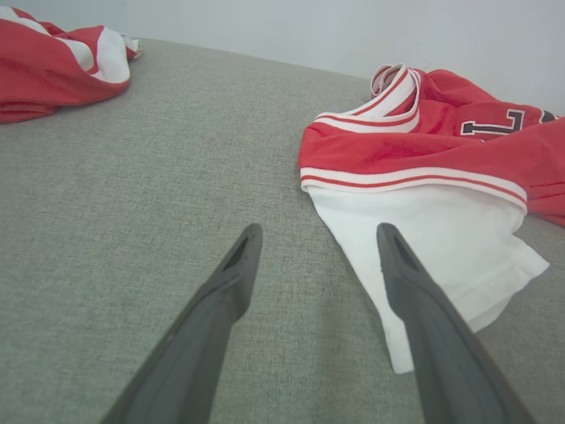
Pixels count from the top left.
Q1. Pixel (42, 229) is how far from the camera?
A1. Pixel (42, 229) sits about 16.5 centimeters away.

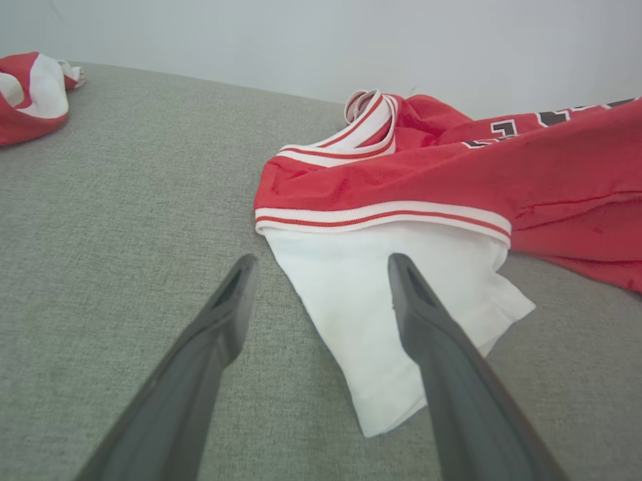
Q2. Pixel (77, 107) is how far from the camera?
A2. Pixel (77, 107) sits about 27.8 centimeters away.

